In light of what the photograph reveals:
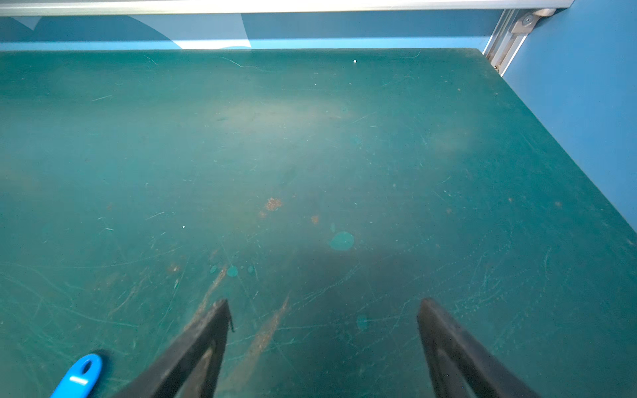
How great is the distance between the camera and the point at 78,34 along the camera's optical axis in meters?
0.373

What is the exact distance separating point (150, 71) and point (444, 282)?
44.8cm

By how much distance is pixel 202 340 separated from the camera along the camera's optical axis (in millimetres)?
77

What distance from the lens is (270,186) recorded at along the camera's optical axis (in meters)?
0.209

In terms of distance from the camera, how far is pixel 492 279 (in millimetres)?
158

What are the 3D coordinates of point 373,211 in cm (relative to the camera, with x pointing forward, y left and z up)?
(19.2, -4.5, -2.4)

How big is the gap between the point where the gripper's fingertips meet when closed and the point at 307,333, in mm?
63

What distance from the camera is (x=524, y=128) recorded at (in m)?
0.249

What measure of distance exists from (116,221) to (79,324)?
0.073 m

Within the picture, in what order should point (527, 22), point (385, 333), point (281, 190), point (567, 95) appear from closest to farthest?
point (385, 333) → point (281, 190) → point (567, 95) → point (527, 22)

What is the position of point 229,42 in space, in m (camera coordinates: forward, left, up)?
(0.380, 0.156, 0.221)

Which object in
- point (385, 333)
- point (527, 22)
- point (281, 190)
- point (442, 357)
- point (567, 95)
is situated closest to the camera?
point (442, 357)

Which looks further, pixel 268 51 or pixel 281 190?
pixel 268 51

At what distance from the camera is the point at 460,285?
15.6cm

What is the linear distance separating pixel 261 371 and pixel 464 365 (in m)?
0.114

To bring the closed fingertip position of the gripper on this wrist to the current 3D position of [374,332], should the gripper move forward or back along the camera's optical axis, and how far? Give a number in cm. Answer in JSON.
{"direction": "forward", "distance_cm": 4.7}

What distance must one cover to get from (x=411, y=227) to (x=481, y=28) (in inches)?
13.36

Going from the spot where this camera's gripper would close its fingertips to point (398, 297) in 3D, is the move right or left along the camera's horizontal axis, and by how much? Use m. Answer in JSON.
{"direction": "right", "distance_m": 0.054}

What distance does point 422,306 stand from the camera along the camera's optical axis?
3.71 inches

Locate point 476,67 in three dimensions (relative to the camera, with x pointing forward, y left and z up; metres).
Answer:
(0.323, -0.225, 0.154)

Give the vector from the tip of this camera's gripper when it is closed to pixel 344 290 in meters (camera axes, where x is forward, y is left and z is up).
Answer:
(0.062, -0.017, -0.021)

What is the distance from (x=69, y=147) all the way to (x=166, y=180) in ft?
0.438

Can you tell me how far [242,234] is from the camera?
18.2cm

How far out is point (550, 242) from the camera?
173 mm

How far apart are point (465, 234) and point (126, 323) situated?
0.249 m

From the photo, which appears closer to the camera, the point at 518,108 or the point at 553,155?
the point at 553,155

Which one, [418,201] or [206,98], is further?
[206,98]
